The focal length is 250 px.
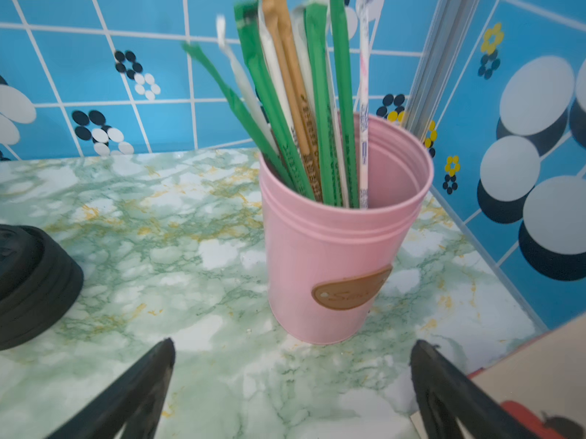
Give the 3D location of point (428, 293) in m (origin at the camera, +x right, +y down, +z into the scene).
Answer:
(0.141, 0.071, 0.258)

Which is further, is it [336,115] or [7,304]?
[7,304]

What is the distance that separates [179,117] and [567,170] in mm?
527

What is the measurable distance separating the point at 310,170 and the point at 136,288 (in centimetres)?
21.5

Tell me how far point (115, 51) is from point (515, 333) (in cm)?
58.7

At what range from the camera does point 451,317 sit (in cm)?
24.1

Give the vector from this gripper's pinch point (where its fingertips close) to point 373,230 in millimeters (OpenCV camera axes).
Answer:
(42, -43, 27)

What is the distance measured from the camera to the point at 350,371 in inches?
8.22

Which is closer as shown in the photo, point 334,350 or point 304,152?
point 304,152

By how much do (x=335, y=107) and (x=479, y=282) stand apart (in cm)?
24.2

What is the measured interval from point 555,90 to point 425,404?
1.164 feet

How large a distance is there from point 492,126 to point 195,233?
41.6 cm

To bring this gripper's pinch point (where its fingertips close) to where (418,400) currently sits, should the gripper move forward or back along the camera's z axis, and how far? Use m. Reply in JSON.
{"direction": "back", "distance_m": 0.021}

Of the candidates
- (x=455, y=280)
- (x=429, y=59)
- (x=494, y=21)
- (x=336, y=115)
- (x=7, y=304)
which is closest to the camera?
(x=336, y=115)

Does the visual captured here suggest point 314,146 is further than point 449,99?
No

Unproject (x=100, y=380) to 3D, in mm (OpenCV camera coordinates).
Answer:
(-155, 121, 200)

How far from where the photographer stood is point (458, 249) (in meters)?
0.298

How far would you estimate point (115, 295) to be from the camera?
0.248 m

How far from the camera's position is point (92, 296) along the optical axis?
0.246 meters

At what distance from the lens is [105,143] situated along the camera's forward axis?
0.437 metres

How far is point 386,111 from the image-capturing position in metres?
0.463

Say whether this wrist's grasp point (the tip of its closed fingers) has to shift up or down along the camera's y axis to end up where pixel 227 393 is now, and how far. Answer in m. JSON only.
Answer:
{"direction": "down", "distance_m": 0.080}

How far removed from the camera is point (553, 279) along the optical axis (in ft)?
0.907

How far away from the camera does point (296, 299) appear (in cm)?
18.2

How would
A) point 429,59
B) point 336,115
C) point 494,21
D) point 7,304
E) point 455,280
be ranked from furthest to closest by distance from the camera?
point 429,59 > point 494,21 > point 455,280 > point 7,304 > point 336,115

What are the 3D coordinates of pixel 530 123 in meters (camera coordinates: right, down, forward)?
(0.279, -0.106, 0.287)

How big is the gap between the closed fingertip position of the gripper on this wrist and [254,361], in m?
0.137
